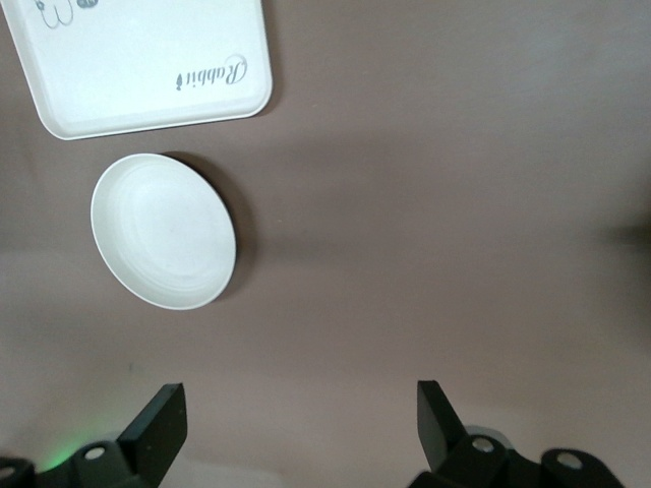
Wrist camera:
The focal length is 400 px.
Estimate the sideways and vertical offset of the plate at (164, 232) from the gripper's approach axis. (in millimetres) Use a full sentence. The alignment correction needed for the plate at (164, 232) in the gripper's own frame is 194 millimetres left and 37 millimetres up.
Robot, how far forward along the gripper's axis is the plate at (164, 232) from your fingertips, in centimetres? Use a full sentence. Only counting the approach direction, the plate at (164, 232) is forward of the fingertip plane by 34.4 centimetres.
